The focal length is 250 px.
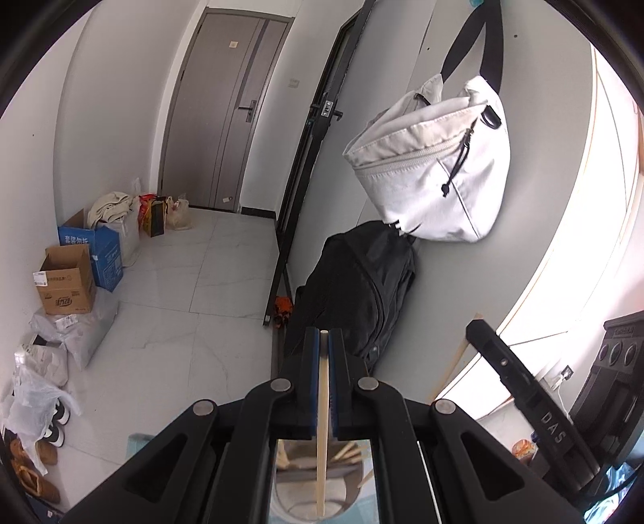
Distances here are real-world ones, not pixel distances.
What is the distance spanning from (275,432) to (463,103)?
326 mm

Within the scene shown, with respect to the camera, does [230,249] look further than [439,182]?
Yes

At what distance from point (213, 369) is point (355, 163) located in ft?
2.97

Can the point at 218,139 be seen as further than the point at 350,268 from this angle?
Yes

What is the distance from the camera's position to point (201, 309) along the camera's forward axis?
3.652ft

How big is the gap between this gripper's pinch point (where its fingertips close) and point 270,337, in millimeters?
1045

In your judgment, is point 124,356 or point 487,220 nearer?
point 487,220

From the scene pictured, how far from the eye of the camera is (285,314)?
1177 mm

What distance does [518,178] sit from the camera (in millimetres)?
254

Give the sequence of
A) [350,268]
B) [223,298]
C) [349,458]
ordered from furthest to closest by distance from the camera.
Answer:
[223,298] > [350,268] > [349,458]

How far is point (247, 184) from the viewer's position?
217.6cm

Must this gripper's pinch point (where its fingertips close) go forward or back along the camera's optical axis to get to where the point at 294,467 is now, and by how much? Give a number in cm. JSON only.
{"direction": "forward", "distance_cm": 9.4}

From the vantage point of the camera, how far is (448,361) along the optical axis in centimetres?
35.9

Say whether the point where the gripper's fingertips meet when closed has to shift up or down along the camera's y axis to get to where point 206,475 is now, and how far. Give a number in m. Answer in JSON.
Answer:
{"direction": "down", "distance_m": 0.019}

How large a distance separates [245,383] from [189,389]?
0.23m

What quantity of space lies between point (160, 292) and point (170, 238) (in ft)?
2.00

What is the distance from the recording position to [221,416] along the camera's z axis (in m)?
0.07

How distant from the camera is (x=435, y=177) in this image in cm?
25.9

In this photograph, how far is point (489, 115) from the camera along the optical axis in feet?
0.67

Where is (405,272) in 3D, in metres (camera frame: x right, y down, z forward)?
(0.154, -0.006, 0.436)

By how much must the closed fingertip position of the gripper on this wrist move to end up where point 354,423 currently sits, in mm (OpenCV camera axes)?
(10, 10, -65)

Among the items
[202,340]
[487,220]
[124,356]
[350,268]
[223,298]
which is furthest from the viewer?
[223,298]

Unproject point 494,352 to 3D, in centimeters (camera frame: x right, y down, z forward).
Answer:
(11.2, 5.0, 12.7)

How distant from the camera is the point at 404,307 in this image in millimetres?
487

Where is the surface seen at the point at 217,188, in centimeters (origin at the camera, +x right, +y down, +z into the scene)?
(-99.2, -83.3, 212.9)

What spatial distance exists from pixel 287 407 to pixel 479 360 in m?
0.39

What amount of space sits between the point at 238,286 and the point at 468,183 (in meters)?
1.29
